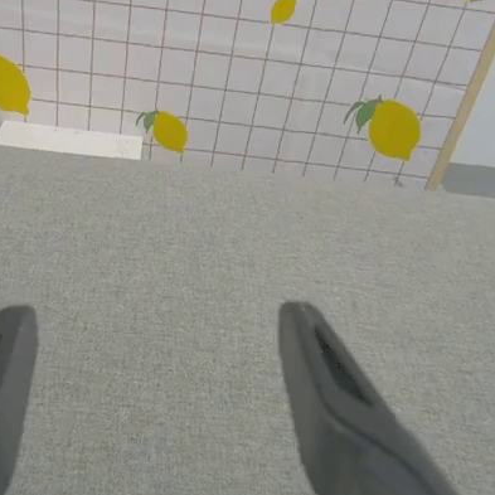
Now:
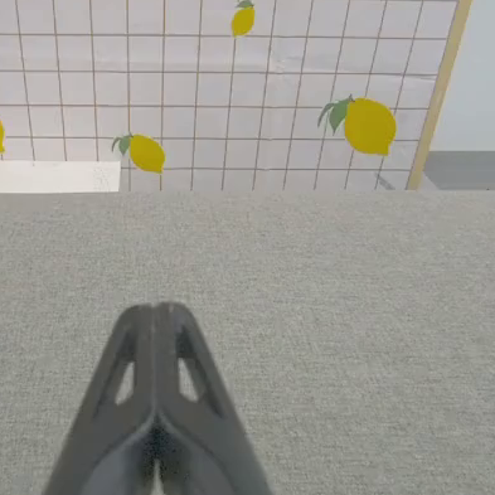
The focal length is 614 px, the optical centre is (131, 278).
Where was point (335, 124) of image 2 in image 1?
[361, 123]
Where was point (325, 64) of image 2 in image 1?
[359, 62]
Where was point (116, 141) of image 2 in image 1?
[141, 116]
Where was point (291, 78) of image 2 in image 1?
[323, 72]
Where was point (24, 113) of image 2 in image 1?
[52, 77]
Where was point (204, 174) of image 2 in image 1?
[225, 159]
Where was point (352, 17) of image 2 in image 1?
[392, 17]
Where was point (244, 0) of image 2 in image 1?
out of view
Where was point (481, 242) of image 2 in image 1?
out of view
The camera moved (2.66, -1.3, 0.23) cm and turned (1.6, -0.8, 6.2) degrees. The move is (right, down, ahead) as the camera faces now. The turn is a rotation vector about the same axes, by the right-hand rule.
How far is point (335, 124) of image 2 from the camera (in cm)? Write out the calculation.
In image 1: (361, 123)
Lens distortion: small
With the camera's turn undone = (361, 123) rotated by (-1.6, 0.8, -6.2) degrees = (352, 116)
Disparity in x = 352 - 335 = 17 px
Pixels from centre = 352 - 131 = 221 px
Depth = (focal length * move right - pixels from centre * move ahead) / disparity = (614 * 2.66 - 221 * 0.23) / 17 = (1633.24 - 50.83) / 17 = 1582.41 / 17 = 93.1 cm
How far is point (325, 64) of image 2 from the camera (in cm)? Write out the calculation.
In image 1: (359, 62)
Lens distortion: small
With the camera's turn undone = (359, 62) rotated by (-1.6, 0.8, -6.2) degrees = (343, 56)
Disparity in x = 343 - 325 = 18 px
Pixels from centre = 343 - 131 = 212 px
Depth = (focal length * move right - pixels from centre * move ahead) / disparity = (614 * 2.66 - 212 * 0.23) / 18 = (1633.24 - 48.76) / 18 = 1584.48 / 18 = 88.0 cm
